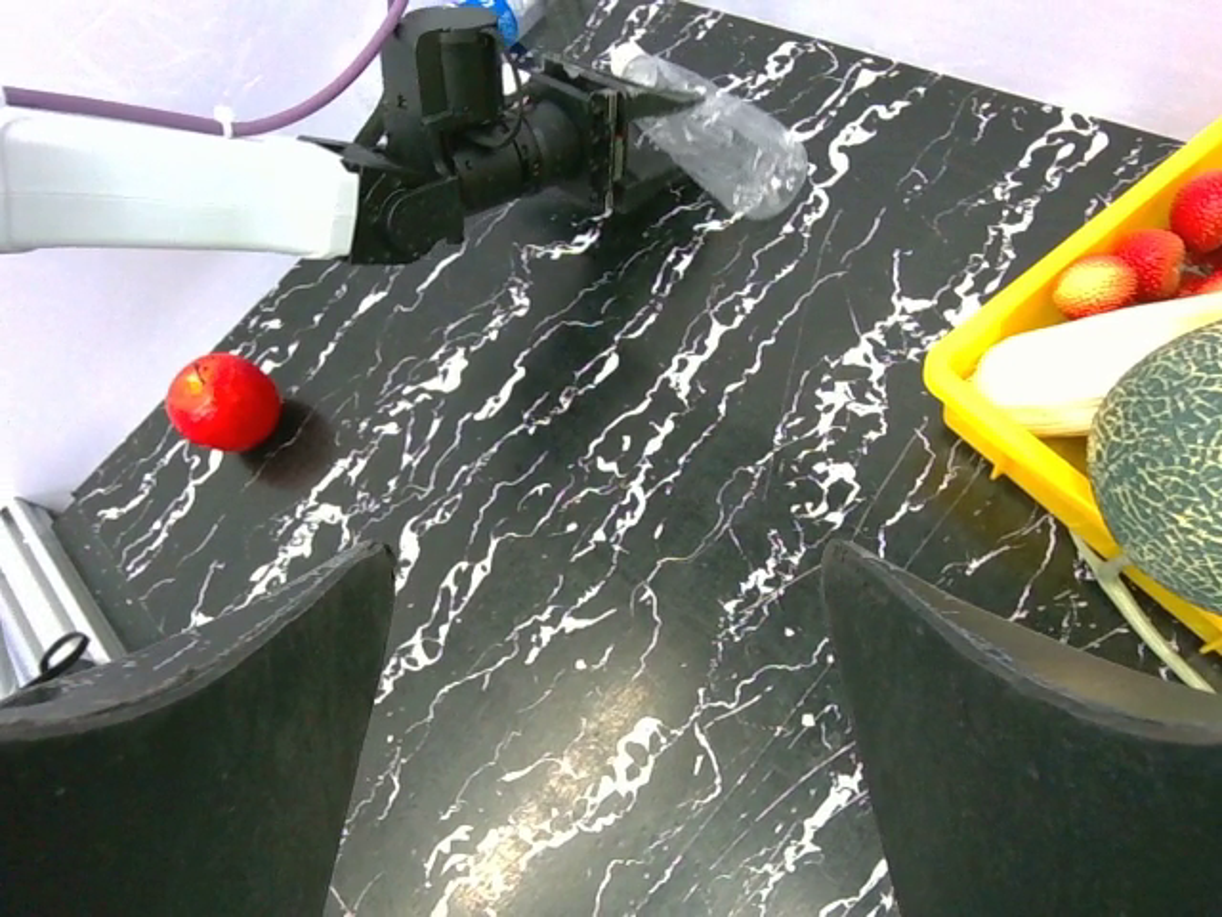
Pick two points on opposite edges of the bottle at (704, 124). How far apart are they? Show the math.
True size ≈ 6.2 cm
Opposite edges: (675, 161), (728, 94)
Size in pixels = √((728 − 675)² + (161 − 94)²) = 85 px
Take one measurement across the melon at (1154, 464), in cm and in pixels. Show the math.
True size ≈ 8.8 cm
Opposite edges: (1154, 350), (1154, 579)
Size in pixels = 579 − 350 = 229 px
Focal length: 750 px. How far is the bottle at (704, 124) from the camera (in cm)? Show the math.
Depth = focal length × true size / size in pixels = 750 × 6.2 / 85 = 54.7 cm
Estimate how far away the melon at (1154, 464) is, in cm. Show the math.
Depth = focal length × true size / size in pixels = 750 × 8.8 / 229 = 28.8 cm
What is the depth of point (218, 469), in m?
0.614
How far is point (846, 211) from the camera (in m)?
0.537
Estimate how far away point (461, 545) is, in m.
0.514
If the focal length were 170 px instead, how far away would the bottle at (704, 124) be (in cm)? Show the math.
Depth = focal length × true size / size in pixels = 170 × 6.2 / 85 = 12.4 cm
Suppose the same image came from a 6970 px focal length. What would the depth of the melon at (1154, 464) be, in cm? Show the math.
Depth = focal length × true size / size in pixels = 6970 × 8.8 / 229 = 267.8 cm
